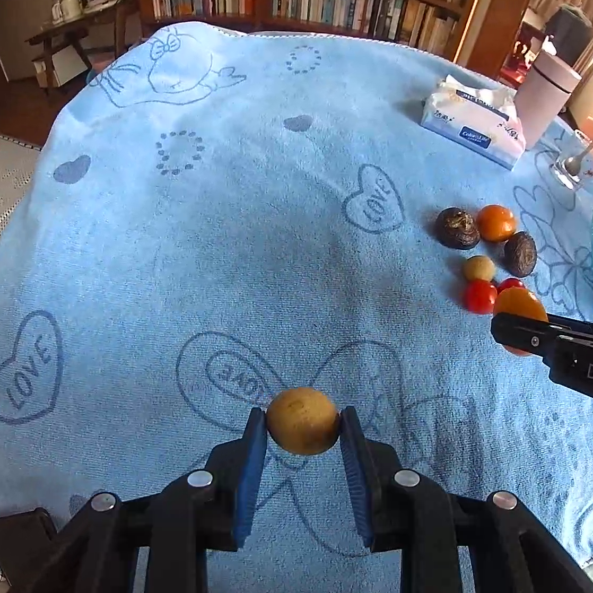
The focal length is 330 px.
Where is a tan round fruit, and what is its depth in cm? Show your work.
Pixel: (301, 415)
Endpoints: (267, 421), (338, 421)
Size in the image = 338 - 267 = 71 px
Physical size ≈ 2.6 cm
Distance from the camera = focal length · physical size / size in the image = 330 · 2.6 / 71 = 12.1 cm
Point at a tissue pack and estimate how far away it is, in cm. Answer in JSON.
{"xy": [478, 119], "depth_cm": 26.9}
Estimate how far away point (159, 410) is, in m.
0.185
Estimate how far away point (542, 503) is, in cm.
17.8
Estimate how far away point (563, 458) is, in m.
0.193
